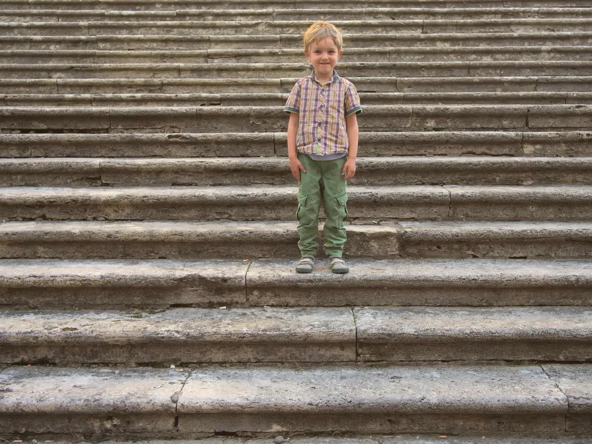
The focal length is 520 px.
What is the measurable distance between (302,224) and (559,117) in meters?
2.84

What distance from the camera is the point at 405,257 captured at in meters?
3.41

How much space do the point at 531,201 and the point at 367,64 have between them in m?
2.58

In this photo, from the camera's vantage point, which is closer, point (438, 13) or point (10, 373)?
point (10, 373)

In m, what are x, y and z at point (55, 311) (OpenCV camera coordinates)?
(-1.42, 0.53, 3.11)

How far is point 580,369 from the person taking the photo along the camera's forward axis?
2686 millimetres

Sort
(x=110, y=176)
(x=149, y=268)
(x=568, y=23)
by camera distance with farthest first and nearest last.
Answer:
(x=568, y=23), (x=110, y=176), (x=149, y=268)

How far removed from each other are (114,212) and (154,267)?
0.75 metres

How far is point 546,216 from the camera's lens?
12.0ft

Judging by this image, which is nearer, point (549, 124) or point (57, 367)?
point (57, 367)

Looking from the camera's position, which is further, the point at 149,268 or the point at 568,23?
the point at 568,23

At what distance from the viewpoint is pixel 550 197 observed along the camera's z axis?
3.61m

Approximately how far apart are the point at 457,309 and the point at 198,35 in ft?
15.2

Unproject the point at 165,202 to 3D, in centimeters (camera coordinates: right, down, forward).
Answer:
(-94, -14, 375)

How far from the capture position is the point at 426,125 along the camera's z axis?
4.67m

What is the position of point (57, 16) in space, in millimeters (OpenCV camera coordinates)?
(-2925, -2531, 6494)

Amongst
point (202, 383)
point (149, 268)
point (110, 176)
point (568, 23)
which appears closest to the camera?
point (202, 383)

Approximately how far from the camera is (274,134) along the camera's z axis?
14.3 ft

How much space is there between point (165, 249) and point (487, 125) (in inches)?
119

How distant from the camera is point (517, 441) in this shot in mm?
2407

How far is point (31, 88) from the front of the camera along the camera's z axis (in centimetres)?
548

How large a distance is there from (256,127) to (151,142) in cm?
93

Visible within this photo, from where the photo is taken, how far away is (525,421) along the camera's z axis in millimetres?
2454
